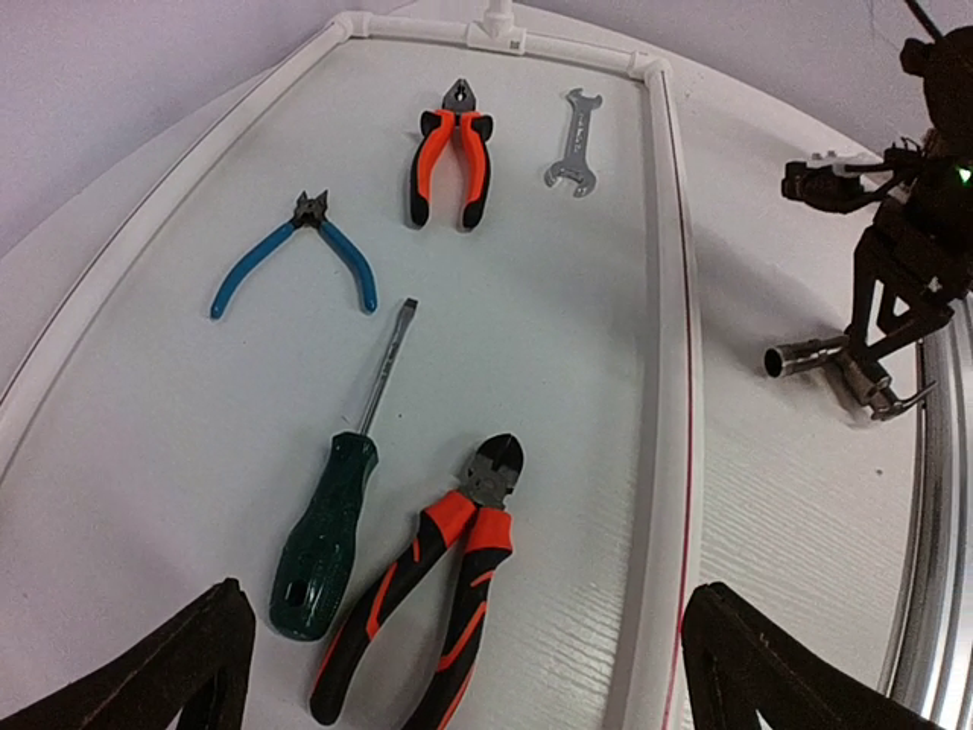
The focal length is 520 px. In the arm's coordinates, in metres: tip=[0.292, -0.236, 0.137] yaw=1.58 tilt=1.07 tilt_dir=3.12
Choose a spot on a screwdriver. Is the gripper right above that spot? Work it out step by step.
Screwdriver: pixel (327, 510)
Spot straight below the gripper: (457, 653)
Gap right in the picture ≈ -0.057 m
Gap up in the picture ≈ 0.060 m
Picture right, in the arm's axes = (cos(yaw), sin(yaw)) = (cos(1.58), sin(1.58)) = (-0.009, 1.000)
Picture up, in the arm's axes = (-sin(yaw), cos(yaw)) = (-1.000, -0.009)
Move = gap right · picture right + gap up · picture up = -0.057 · (-0.009, 1.000) + 0.060 · (-1.000, -0.009) = (-0.059, -0.058) m
Target = tip + move = (0.292, -0.236) + (-0.059, -0.058) = (0.233, -0.294) m
Length of the move = √((-0.059)² + (-0.058)²) = 0.083 m
Lined up (within 0.02 m)? 0.083 ≥ 0.02, so no
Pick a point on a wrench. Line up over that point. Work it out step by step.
Wrench: pixel (573, 142)
Spot straight below the gripper: (457, 653)
Gap right in the picture ≈ 0.097 m
Gap up in the picture ≈ 0.386 m
Picture right, in the arm's axes = (cos(yaw), sin(yaw)) = (cos(1.58), sin(1.58)) = (-0.009, 1.000)
Picture up, in the arm's axes = (-sin(yaw), cos(yaw)) = (-1.000, -0.009)
Move = gap right · picture right + gap up · picture up = 0.097 · (-0.009, 1.000) + 0.386 · (-1.000, -0.009) = (-0.387, 0.094) m
Target = tip + move = (0.292, -0.236) + (-0.387, 0.094) = (-0.095, -0.142) m
Length of the move = √((-0.387)² + 0.094²) = 0.398 m
Lined up already (within 0.02 m)? 0.398 ≥ 0.02, so no
